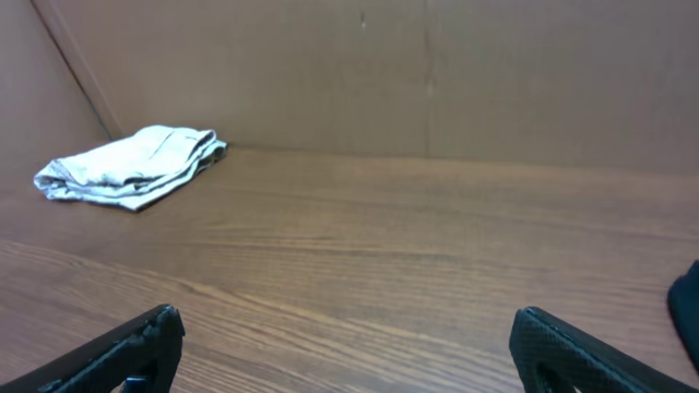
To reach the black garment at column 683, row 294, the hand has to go right.
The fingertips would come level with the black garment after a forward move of 19.4 centimetres.
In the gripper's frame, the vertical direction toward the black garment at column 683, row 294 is down.
